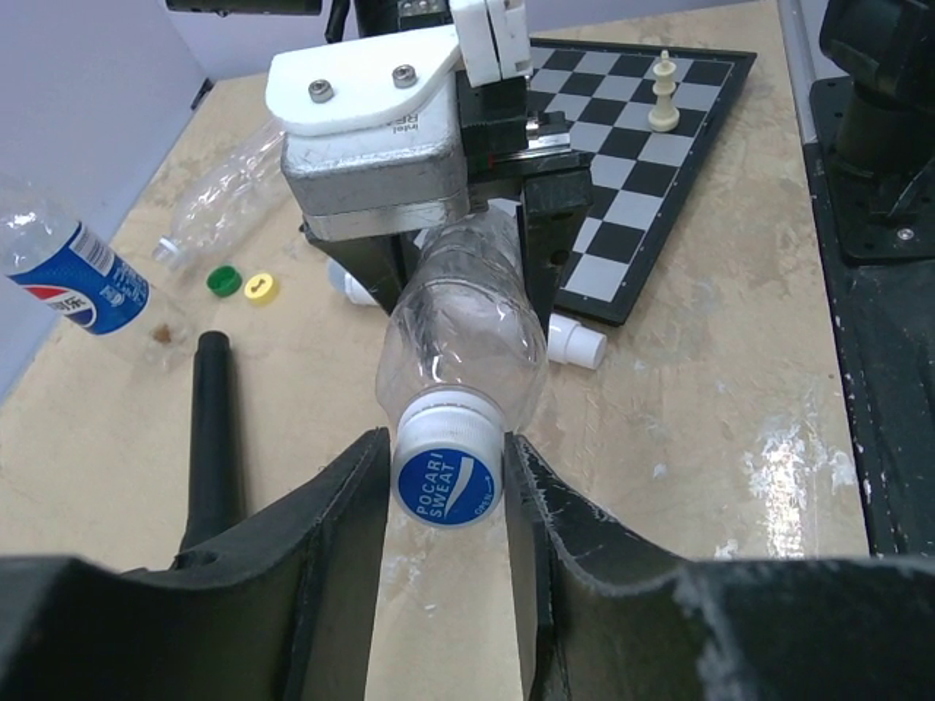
1. A tool is carried from the bottle @ [462, 361] straight over to the yellow cap @ [260, 288]. Does it head left or right in the picture? Return JSON.
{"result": "left"}
2. Putting the yellow cap @ [260, 288] and the bottle @ [462, 361] in a lunchbox without changing their sideways order in the image, on which side does the yellow cap @ [260, 288] end up: left or right? Return JSON.
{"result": "left"}
